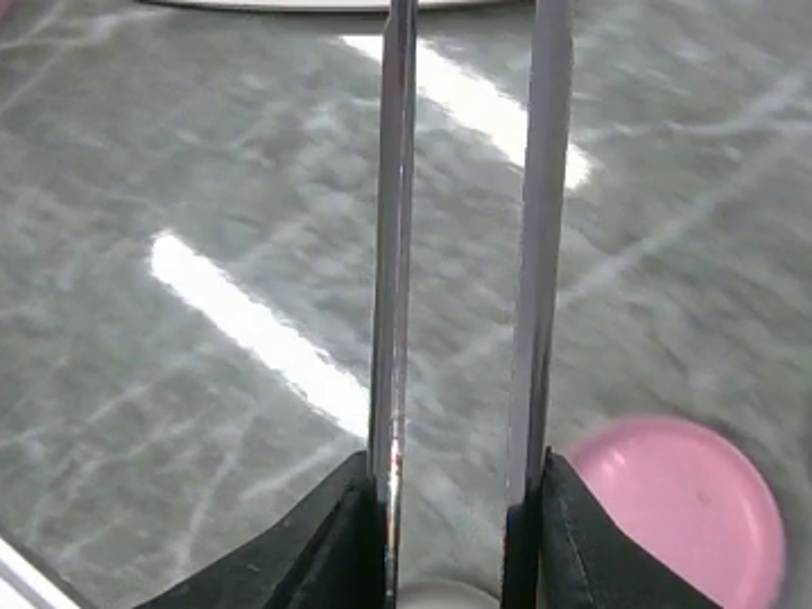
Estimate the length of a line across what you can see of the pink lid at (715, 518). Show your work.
Real size ~ 10.2 cm
Edge pixels: (602, 428), (781, 571)
Size in pixels = sqrt((781 - 602)**2 + (571 - 428)**2) = 229 px
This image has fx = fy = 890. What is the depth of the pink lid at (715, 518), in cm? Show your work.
Depth = focal length * real size / size in pixels = 890 * 10.2 / 229 = 39.6 cm
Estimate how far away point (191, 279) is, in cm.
47.0
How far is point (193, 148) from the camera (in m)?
0.467
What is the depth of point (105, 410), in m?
0.483
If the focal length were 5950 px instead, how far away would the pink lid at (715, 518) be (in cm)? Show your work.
Depth = focal length * real size / size in pixels = 5950 * 10.2 / 229 = 265.0 cm
